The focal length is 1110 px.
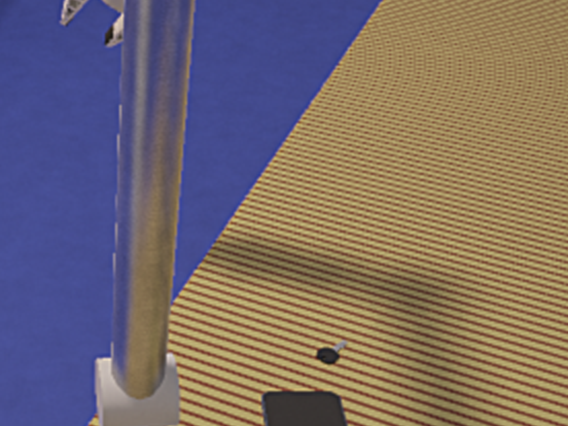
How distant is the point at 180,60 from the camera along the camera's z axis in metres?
0.655

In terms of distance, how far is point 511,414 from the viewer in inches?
44.21

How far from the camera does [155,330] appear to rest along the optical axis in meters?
0.803

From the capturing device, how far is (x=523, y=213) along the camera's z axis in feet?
4.646

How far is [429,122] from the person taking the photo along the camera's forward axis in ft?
5.201

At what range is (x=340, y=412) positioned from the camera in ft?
3.566
